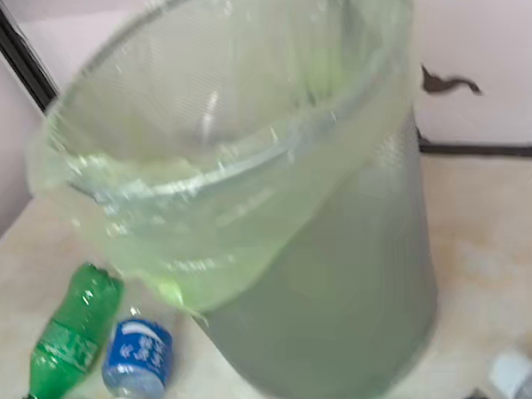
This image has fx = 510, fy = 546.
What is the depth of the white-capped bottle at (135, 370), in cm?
47.1
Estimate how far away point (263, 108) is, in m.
0.49
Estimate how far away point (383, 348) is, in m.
0.39
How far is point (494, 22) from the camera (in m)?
0.51
